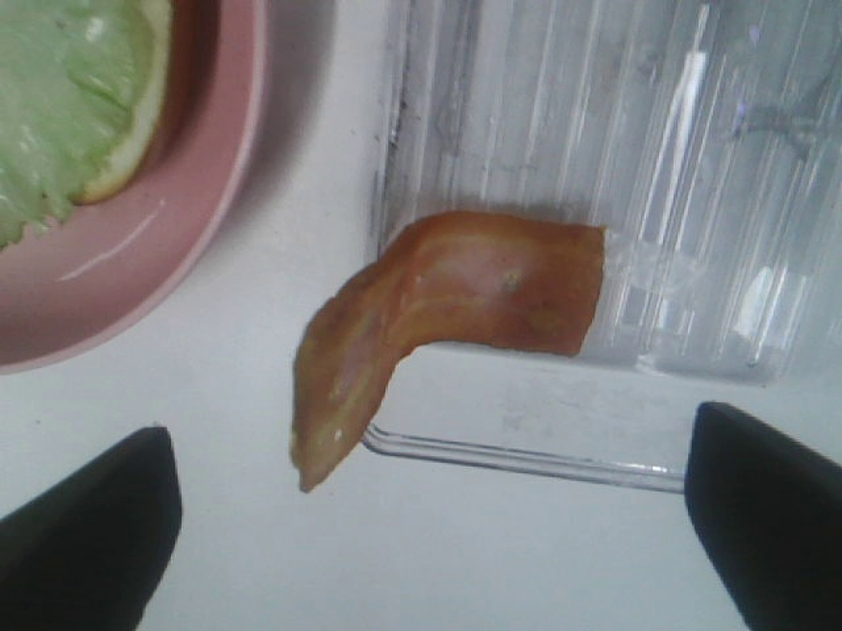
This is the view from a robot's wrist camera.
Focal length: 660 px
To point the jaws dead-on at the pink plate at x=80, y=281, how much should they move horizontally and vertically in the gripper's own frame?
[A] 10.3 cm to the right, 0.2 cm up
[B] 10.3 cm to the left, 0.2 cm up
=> B
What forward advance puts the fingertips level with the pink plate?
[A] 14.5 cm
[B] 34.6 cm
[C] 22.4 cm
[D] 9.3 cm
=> D
